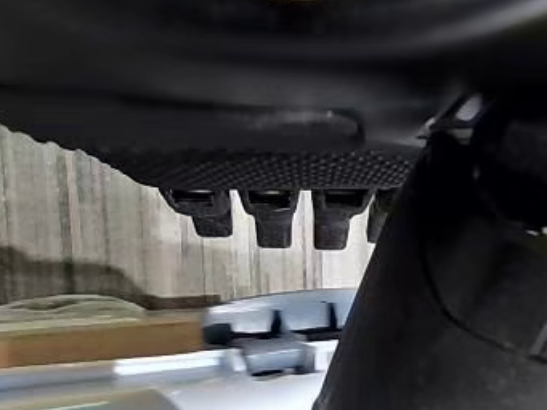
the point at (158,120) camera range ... 0.065 m.
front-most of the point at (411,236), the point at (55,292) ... The point at (411,236).
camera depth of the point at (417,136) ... 0.064 m.
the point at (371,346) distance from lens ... 0.066 m.
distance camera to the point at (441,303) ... 0.058 m.
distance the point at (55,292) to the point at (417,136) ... 0.636 m.
